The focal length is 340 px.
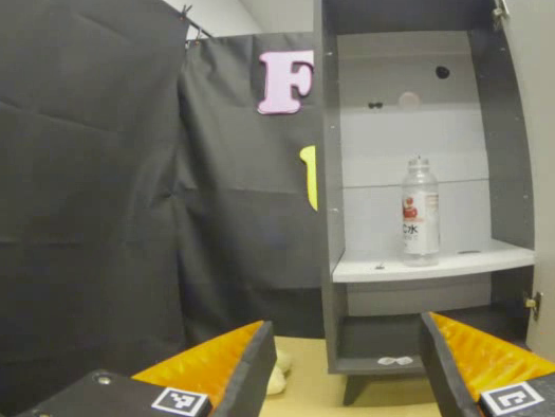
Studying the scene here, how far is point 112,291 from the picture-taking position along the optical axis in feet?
3.821

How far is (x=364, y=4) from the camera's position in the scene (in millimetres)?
658

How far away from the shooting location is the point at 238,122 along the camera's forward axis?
1.647 m

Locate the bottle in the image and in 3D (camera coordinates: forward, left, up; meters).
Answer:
(420, 211), at (0.600, -0.267, -0.013)

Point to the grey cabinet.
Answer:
(506, 133)

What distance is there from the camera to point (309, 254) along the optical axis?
58.75 inches

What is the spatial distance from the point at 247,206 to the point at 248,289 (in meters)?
0.431

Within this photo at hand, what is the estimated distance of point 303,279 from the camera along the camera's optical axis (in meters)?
1.483

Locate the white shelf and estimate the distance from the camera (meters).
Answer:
(447,265), 0.607 meters

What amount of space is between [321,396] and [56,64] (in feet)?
4.551

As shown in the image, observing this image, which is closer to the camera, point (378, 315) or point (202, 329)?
point (378, 315)

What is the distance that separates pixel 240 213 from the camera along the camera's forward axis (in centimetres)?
155.6

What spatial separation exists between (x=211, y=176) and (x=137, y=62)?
70.0 cm

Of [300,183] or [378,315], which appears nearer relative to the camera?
[378,315]

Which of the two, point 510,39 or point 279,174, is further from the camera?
point 279,174

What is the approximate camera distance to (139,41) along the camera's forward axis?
132.5 centimetres

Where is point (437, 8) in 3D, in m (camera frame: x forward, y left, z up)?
(0.631, -0.387, 0.554)

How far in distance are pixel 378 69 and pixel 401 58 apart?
7.8 cm

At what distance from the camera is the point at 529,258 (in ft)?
1.680

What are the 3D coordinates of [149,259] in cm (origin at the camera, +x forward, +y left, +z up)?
(137.9, 55.1, -26.7)
